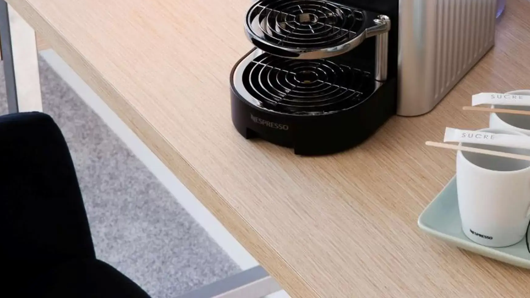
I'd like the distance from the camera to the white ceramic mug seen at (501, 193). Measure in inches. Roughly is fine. 47 in
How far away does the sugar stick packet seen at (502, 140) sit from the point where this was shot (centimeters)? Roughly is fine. 120 cm
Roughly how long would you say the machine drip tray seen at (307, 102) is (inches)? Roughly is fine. 6 in
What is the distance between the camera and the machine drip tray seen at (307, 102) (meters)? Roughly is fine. 1.33 m
